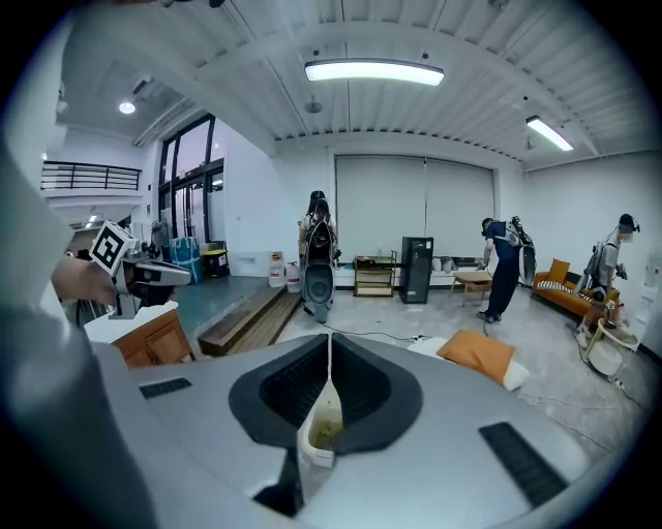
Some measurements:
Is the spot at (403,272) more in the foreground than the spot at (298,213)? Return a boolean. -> true
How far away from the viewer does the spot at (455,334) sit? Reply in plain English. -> The depth of the spot at (455,334) is 1.08 m.
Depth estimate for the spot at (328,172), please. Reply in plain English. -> From the lens, the spot at (328,172) is about 2.66 m away.
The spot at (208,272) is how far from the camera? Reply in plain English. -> The distance from the camera to the spot at (208,272) is 2.86 m.
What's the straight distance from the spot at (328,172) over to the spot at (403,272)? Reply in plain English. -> The spot at (403,272) lies at a distance from the spot at (328,172) of about 2.24 m.
